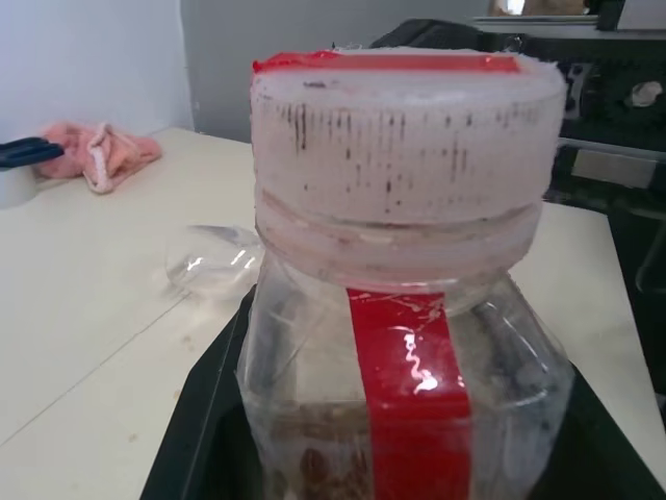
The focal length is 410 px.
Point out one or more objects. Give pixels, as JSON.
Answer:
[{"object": "bottle", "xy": [407, 344]}]

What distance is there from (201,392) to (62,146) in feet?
2.018

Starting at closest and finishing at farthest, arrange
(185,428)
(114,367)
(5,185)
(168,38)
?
(185,428), (114,367), (5,185), (168,38)

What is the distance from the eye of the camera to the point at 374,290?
0.060 m

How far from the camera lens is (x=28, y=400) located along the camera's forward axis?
26.0cm

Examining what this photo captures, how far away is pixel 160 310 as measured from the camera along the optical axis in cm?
33.6

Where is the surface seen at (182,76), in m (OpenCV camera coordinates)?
(-0.289, -0.339, 0.779)

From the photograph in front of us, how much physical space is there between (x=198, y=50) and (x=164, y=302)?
60.6 centimetres

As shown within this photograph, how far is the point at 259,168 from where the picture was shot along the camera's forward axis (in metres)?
0.063

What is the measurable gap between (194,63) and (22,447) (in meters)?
0.728

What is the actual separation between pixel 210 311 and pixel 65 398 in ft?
0.375

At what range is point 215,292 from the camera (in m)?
0.343

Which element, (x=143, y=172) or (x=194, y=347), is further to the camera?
(x=143, y=172)

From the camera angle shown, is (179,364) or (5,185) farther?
(5,185)

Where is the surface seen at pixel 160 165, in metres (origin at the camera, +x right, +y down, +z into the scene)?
(-0.261, -0.133, 0.616)

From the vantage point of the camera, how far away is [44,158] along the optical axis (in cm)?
50.3

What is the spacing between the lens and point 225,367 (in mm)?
66

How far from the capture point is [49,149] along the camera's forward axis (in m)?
0.514
